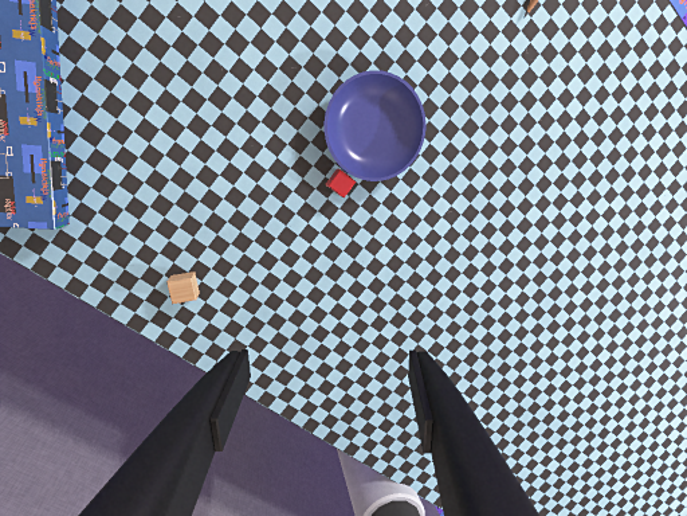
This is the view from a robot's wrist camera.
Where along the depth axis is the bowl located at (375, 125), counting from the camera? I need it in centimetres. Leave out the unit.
42.1

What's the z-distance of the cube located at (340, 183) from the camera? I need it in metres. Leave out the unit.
0.411

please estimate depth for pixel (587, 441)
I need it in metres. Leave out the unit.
0.598

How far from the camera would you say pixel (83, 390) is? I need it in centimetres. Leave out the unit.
67.2

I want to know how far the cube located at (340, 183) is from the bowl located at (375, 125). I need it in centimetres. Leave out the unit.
7.1

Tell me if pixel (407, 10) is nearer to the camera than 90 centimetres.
Yes.

